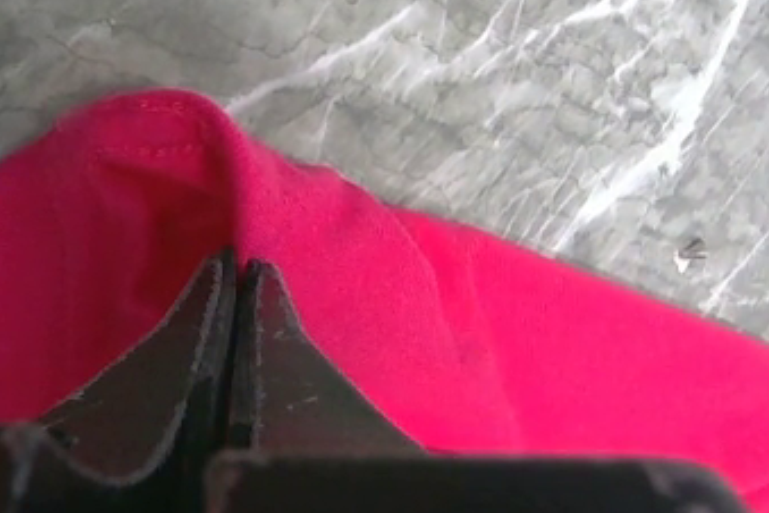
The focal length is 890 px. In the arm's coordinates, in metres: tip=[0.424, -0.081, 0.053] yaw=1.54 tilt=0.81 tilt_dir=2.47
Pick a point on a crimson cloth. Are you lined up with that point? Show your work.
Crimson cloth: at (488, 348)
Spot straight below the gripper: (173, 231)
Gap right in the image ~ 0.089 m
Gap up in the image ~ -0.047 m
Image right, in the arm's axes = (cos(yaw), sin(yaw)) = (cos(1.54), sin(1.54)) = (0.031, 1.000)
Image up, in the arm's axes = (-sin(yaw), cos(yaw)) = (-1.000, 0.031)
Move = gap right * image right + gap up * image up = 0.089 * (0.031, 1.000) + (-0.047) * (-1.000, 0.031) = (0.050, 0.088) m
New position = tip + move = (0.424, -0.081) + (0.050, 0.088) = (0.474, 0.007) m
Distance to move = sqrt(0.050**2 + 0.088**2) = 0.101 m
Lined up (within 0.02 m)? 0.101 >= 0.02, so no
